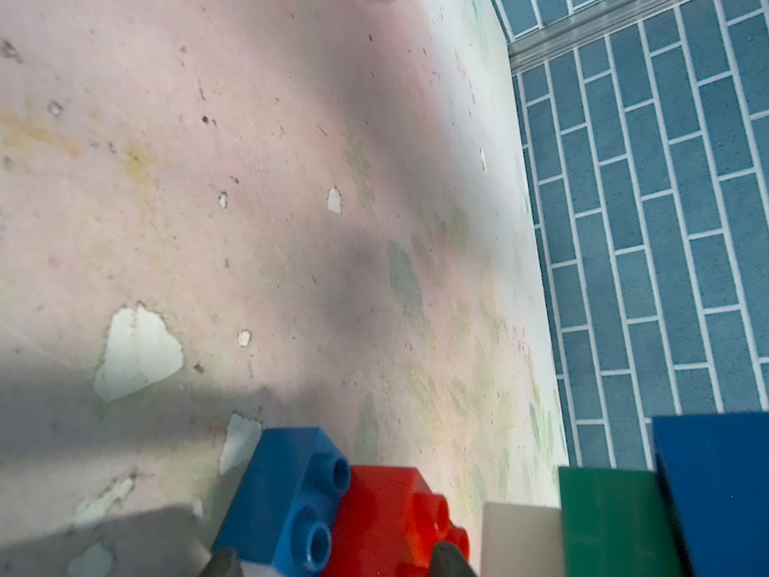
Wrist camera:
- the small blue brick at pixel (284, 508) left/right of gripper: Left
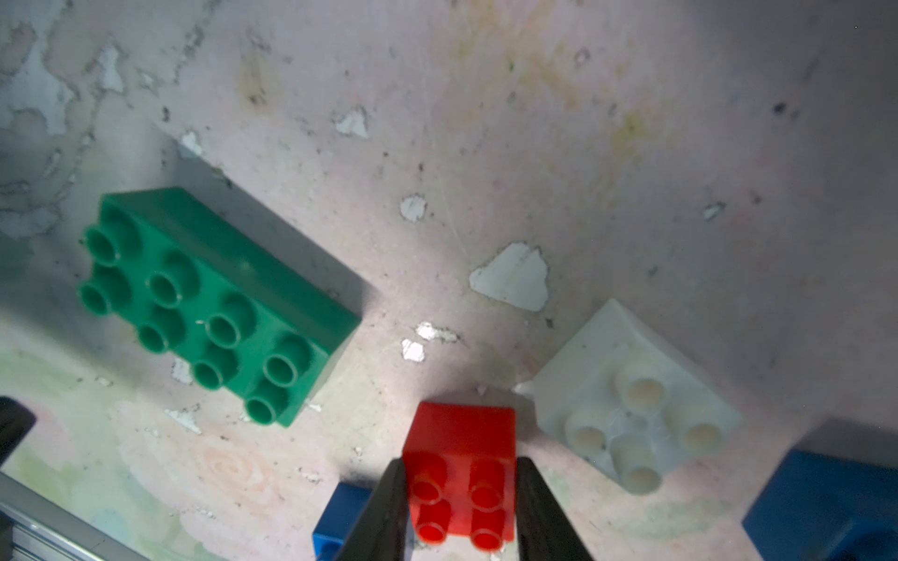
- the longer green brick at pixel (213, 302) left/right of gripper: Left
